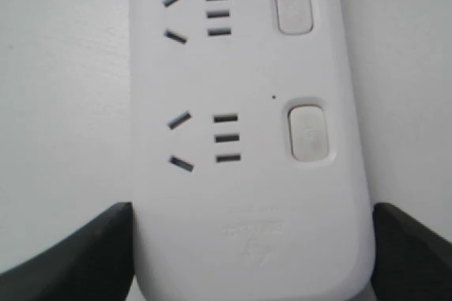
In standard image coordinates, is the x value of the switch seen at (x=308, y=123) greater than half the image width?
(A) yes
(B) no
A
Because of the switch, which side of the frame is the risky lane, left or right?
(A) right
(B) left
A
